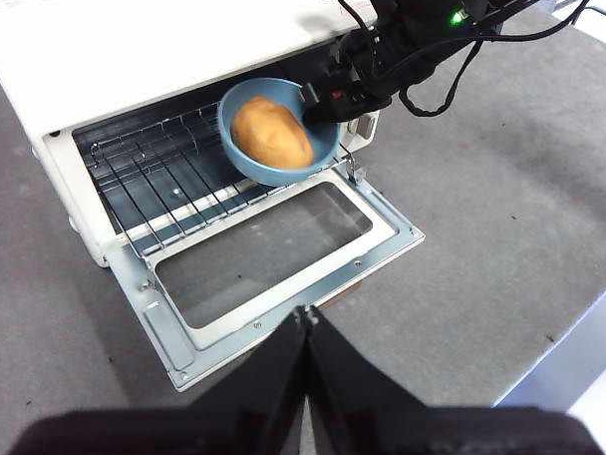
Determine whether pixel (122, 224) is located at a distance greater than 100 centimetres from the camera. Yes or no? No.
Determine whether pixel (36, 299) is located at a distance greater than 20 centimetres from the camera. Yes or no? Yes.
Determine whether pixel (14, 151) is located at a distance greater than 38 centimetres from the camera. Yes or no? Yes.
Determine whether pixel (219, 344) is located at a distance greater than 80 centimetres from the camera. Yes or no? No.
